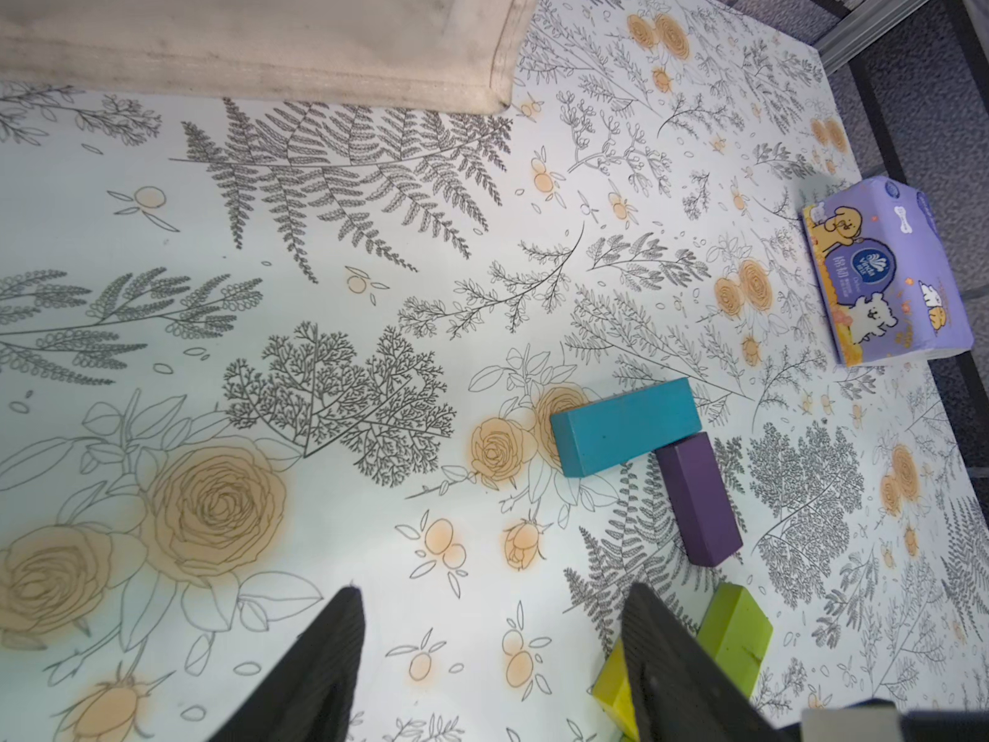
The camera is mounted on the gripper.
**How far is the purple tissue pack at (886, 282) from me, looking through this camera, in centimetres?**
32.1 cm.

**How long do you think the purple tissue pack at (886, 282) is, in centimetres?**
13.5 cm.

